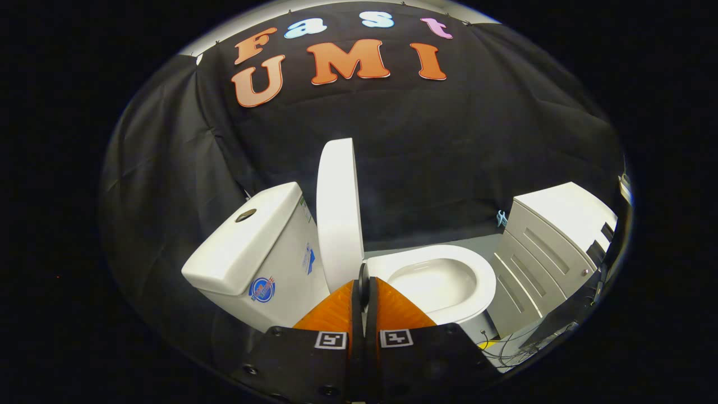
closer to camera (the cistern @ 253,246 vs the point at 501,193)	the cistern @ 253,246
